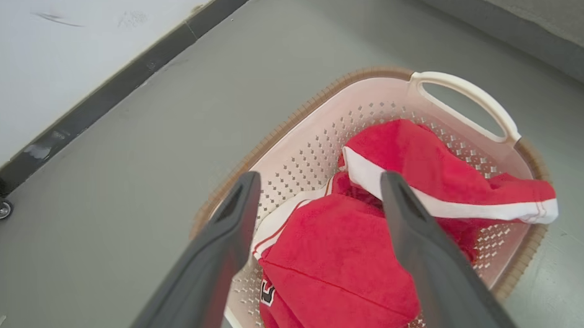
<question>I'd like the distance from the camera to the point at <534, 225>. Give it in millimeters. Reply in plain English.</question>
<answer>Along the camera's viewing axis, the point at <534, 225> is 215 millimeters out.</answer>
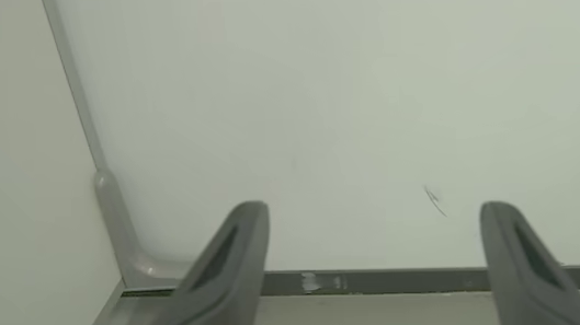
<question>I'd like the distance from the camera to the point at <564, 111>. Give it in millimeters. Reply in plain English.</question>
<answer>Along the camera's viewing axis, the point at <564, 111> is 696 millimeters out.</answer>
